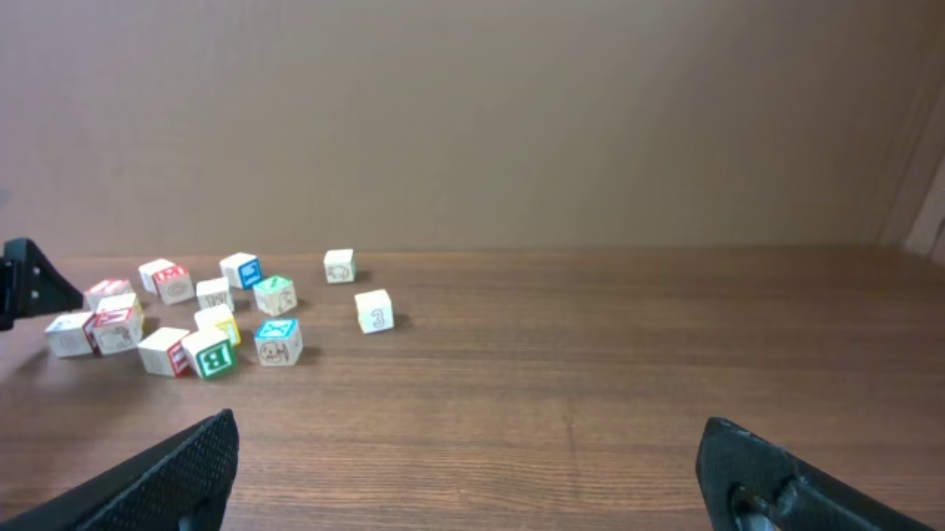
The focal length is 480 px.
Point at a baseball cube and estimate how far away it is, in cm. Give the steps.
Location: (276, 334)
Endpoints: (256, 342), (301, 342)
Span in pixels = 301 - 256 = 45 px
Physical span ~ 3.8 cm
Distance from the camera = focal length * physical span / span in pixels = 480 * 3.8 / 45 = 40.5 cm
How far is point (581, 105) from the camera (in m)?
0.562
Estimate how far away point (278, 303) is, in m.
0.498
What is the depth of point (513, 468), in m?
0.314
